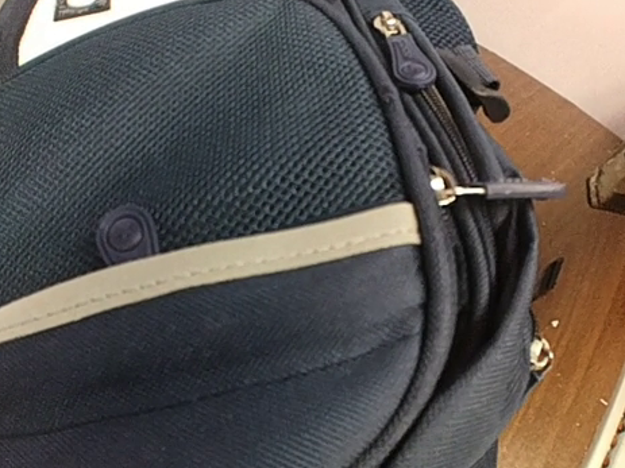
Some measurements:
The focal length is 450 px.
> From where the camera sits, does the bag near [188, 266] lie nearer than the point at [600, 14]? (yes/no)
yes
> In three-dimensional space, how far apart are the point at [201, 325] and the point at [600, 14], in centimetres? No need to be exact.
approximately 69 cm
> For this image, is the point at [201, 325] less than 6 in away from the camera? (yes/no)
yes
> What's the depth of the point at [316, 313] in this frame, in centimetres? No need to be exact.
approximately 9 cm
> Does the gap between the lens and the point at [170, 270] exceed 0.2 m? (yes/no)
no
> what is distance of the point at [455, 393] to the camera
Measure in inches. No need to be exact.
approximately 3 in
